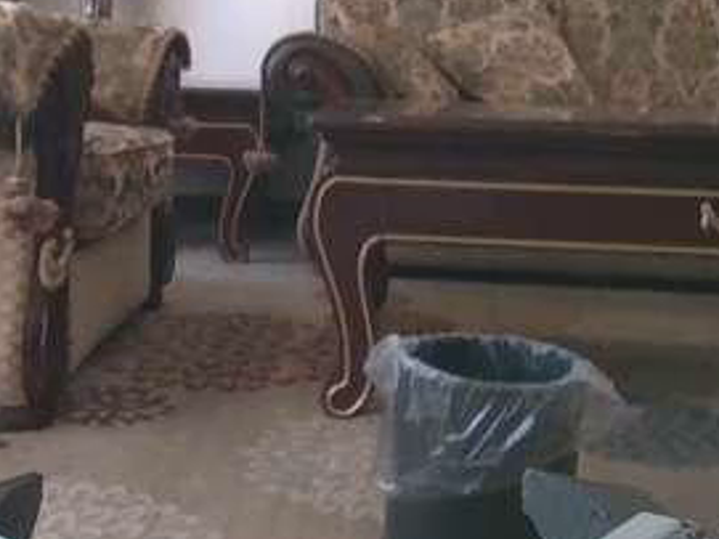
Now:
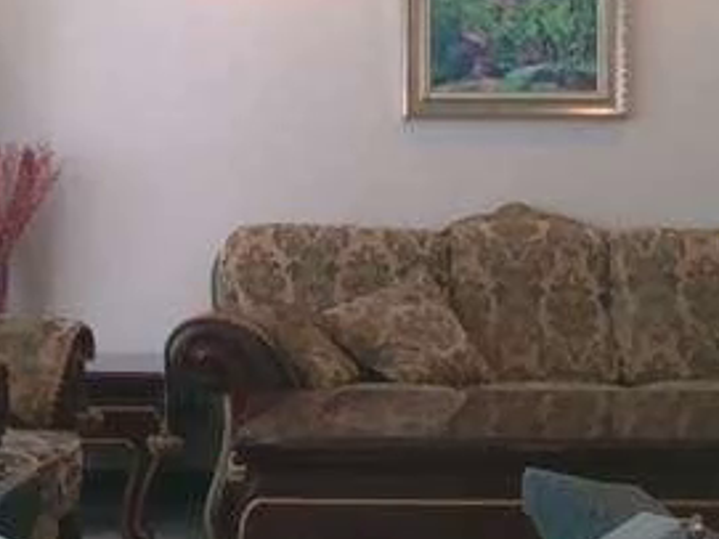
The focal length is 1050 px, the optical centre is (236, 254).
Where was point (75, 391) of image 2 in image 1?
[169, 95]
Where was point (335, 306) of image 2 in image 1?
[439, 32]
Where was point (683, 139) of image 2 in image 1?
out of view
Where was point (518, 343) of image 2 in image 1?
[630, 75]
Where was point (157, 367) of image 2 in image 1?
[254, 84]
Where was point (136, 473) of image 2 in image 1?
[232, 190]
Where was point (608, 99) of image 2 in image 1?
out of view
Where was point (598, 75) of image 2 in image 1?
out of view
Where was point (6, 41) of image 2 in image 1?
out of view
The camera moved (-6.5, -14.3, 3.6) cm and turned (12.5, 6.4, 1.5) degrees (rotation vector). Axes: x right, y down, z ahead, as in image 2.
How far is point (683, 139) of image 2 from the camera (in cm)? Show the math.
Match in image 1: out of view, so can't triangulate
Estimated depth ≈ 374.9 cm
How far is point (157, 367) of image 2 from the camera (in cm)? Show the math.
Match in image 1: (254, 84)
Lens distortion: small
Corrected for the turn = (254, 84) rotated by (-12.5, -6.4, -1.5) degrees = (135, 316)
Disparity in y = 316 - 367 = -51 px
Pixels from centre = 316 - 254 = 62 px
Depth = (focal length × move down - pixels from centre × move ahead) / disparity = (1050 × (-14.3) - 62 × 3.6) / (-51) = (-15015 - 223.2) / (-51) = -15238.2 / (-51) = 298.8 cm
